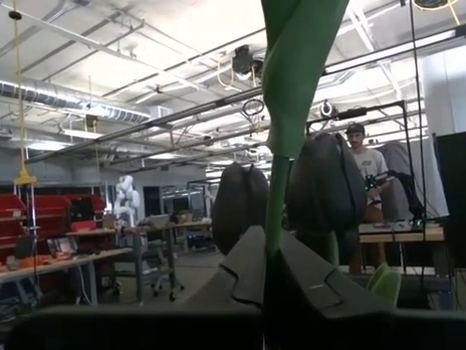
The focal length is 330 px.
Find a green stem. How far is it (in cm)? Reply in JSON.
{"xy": [280, 161], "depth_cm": 9.0}
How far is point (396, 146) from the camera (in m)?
3.591
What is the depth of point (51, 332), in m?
0.035
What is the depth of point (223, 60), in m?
4.647
